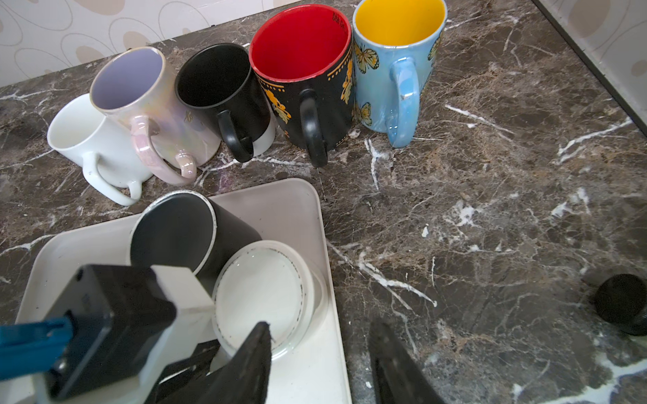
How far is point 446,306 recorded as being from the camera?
225 mm

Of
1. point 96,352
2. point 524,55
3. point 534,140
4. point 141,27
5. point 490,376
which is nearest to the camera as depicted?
point 96,352

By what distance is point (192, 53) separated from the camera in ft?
1.412

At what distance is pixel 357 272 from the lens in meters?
0.247

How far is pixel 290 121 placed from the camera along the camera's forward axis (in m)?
0.257

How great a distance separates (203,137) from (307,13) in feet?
0.615

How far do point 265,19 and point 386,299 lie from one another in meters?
0.495

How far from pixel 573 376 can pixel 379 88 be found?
0.289 m

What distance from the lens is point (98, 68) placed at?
18.12 inches

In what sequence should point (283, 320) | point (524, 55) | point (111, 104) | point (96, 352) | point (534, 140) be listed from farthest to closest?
point (524, 55)
point (534, 140)
point (111, 104)
point (283, 320)
point (96, 352)

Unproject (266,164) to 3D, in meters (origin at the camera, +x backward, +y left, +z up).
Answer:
(-0.315, 0.078, 0.048)

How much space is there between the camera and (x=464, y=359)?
0.684 ft

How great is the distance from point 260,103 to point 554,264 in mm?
337

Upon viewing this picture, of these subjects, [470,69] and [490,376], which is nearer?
[490,376]

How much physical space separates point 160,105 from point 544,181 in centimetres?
41.7

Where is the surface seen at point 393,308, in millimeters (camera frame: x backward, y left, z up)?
(-230, -69, -99)

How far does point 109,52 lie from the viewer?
1.641ft

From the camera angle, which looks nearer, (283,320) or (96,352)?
(96,352)

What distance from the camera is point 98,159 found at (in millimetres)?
268

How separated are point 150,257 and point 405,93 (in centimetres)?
24.5

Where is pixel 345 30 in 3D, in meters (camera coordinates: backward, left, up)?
(-0.228, -0.021, 0.160)

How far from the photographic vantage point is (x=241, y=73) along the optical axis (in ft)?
0.902

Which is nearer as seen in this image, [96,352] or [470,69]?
[96,352]
